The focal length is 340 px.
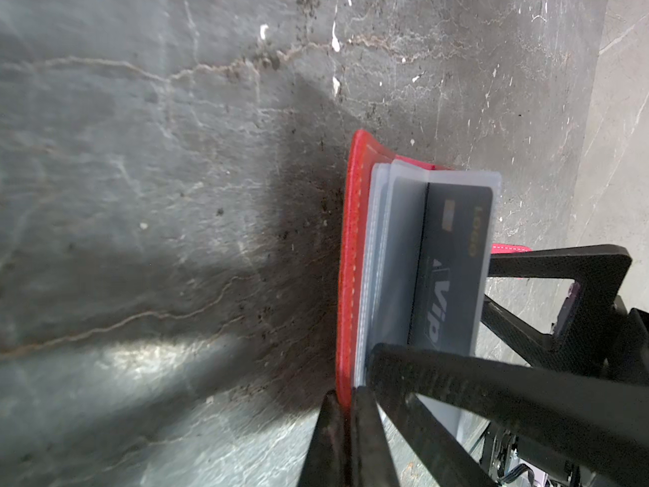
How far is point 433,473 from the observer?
9.6 cm

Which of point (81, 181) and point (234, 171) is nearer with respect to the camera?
point (81, 181)

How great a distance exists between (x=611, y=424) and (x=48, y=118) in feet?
0.386

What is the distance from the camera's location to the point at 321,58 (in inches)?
4.15

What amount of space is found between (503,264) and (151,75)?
0.154m

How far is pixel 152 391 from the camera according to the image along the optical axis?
3.48 inches

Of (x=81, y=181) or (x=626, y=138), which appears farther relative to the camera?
(x=626, y=138)

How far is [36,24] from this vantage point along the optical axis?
6.0 cm

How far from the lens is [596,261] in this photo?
0.449 ft

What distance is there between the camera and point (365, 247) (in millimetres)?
96

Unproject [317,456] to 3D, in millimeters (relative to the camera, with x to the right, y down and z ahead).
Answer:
(-1, 41, 72)

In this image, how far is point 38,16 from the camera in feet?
0.198

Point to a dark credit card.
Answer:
[452,260]

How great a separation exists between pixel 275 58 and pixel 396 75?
0.062m

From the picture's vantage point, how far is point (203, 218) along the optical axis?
0.089 m

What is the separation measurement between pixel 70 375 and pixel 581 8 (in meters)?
0.556

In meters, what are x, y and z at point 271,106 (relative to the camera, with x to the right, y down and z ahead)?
(-0.015, -0.037, 0.096)

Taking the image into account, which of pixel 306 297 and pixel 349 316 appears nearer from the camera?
pixel 349 316
